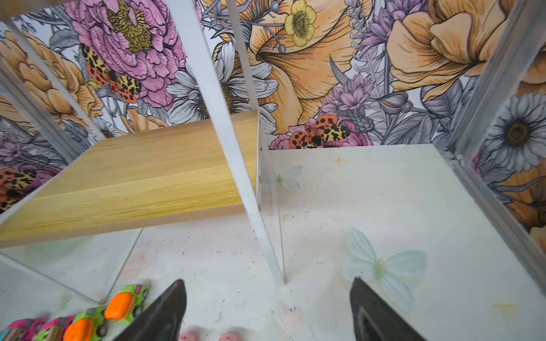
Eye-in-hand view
* **point (175,255)-point (55,131) closer to camera:** Point (175,255)
* **closer to viewer point (113,133) vs point (315,201):** Point (315,201)
* **point (207,271) depth (from camera):** 307 mm
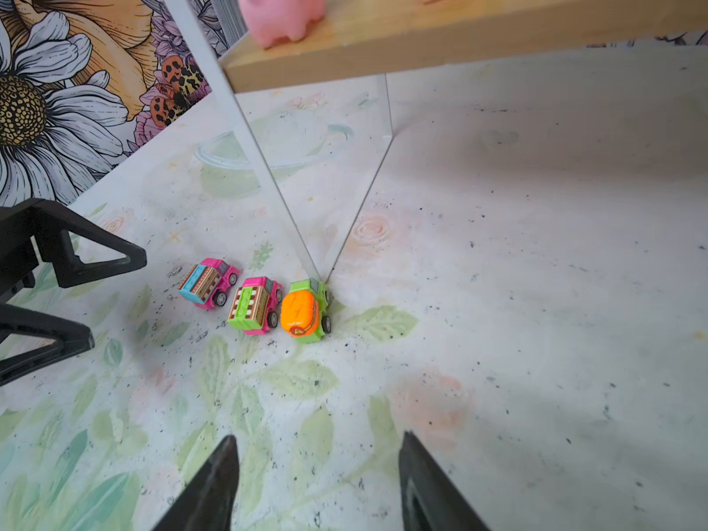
* **point (35,444)-point (386,27) closer to camera:** Point (386,27)
* **closer to viewer point (26,228) vs point (109,112):** Point (26,228)
* **point (439,156) depth (from camera):** 326 mm
